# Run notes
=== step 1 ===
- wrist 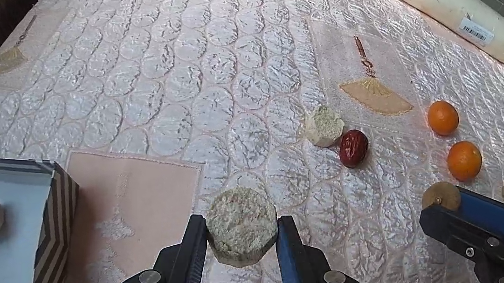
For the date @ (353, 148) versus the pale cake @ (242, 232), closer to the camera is the pale cake.
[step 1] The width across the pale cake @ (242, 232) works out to 28mm.
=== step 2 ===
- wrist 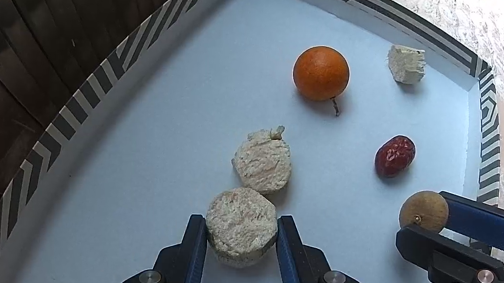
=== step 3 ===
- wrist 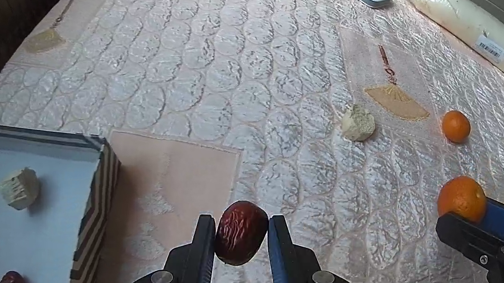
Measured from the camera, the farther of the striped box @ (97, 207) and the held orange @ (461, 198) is the striped box.
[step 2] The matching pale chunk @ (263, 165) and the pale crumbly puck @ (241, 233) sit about 36mm from each other.
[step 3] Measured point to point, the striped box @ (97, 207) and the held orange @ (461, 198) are 214mm apart.
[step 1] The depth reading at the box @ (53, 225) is 138mm.
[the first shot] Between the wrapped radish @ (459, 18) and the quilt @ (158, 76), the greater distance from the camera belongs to the wrapped radish.
